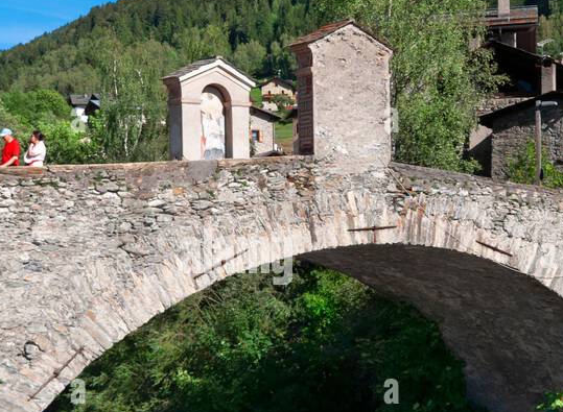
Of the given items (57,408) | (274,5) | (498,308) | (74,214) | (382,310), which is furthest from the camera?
(274,5)

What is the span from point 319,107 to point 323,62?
0.47 m

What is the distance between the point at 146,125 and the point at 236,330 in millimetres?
18421

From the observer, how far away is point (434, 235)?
36.8 feet

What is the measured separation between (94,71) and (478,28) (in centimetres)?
4277

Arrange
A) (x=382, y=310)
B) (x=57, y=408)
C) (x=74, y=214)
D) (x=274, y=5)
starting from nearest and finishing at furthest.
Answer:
(x=74, y=214), (x=382, y=310), (x=57, y=408), (x=274, y=5)

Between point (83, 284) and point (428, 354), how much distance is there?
831cm

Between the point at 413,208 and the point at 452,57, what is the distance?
12481mm

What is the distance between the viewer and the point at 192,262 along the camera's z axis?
9.30m

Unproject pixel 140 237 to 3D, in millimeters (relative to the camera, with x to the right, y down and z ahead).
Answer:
(-1301, 290, 9037)

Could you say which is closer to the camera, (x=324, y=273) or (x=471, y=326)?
(x=471, y=326)

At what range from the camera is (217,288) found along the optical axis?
1988 cm

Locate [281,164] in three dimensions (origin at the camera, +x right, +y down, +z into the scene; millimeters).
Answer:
(-5, -414, 10066)

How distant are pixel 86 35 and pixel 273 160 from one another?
67.1m

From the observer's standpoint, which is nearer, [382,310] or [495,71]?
[382,310]

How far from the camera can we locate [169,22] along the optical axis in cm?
6604

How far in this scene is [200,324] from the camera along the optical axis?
19028mm

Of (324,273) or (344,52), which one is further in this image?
(324,273)

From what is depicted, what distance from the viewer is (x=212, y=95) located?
10263 mm

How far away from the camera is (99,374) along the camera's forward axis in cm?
1950

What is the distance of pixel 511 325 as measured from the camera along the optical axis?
13884 millimetres

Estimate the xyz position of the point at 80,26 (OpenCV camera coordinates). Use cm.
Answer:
(-1571, -1394, 7806)

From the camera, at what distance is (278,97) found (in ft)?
144
